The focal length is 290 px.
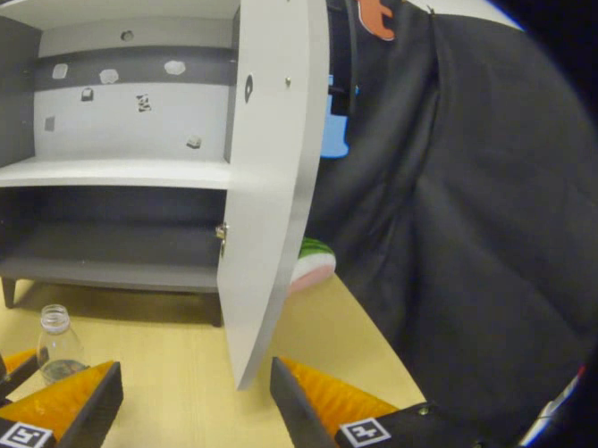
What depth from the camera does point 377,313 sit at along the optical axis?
1.202 meters

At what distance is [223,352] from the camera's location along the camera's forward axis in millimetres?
494

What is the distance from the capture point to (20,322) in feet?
1.180

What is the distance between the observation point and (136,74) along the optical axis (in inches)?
20.53

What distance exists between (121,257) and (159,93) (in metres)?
0.457

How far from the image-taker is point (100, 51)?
457 mm

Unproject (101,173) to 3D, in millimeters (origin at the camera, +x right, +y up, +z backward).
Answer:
(-306, 102, -372)

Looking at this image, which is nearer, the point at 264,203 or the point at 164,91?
the point at 264,203

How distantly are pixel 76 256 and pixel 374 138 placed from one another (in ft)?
3.131

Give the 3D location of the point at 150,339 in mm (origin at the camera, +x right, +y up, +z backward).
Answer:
(-279, -264, -466)

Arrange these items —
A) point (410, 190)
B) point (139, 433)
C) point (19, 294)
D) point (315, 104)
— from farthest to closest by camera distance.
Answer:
point (410, 190) → point (19, 294) → point (139, 433) → point (315, 104)

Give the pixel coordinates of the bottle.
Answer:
(59, 354)

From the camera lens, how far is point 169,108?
58.6 cm

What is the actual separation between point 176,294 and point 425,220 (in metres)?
0.888

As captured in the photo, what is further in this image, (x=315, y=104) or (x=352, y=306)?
(x=352, y=306)

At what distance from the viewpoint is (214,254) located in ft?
2.000

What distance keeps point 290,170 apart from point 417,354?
1.116 meters

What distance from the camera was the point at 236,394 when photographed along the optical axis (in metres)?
0.404
